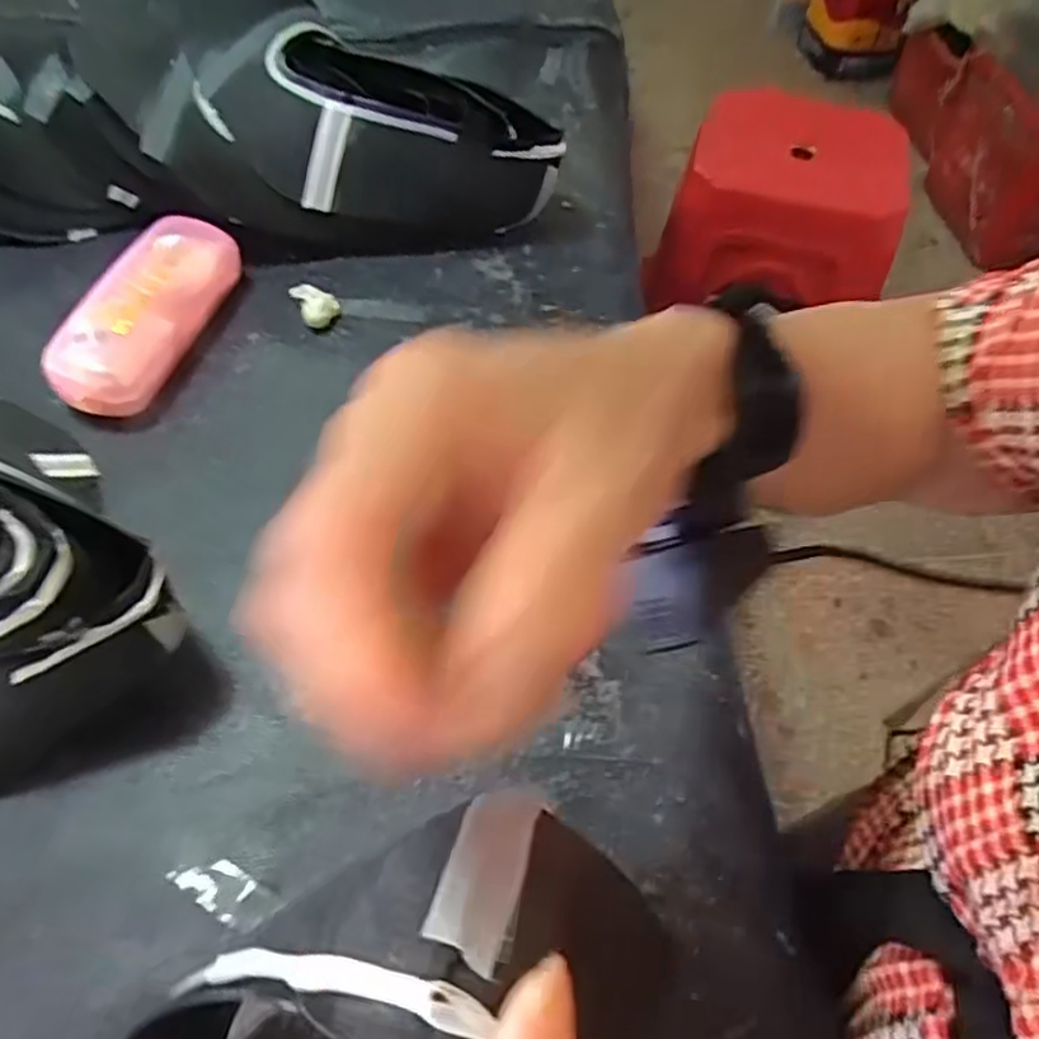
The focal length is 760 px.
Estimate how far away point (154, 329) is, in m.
0.41
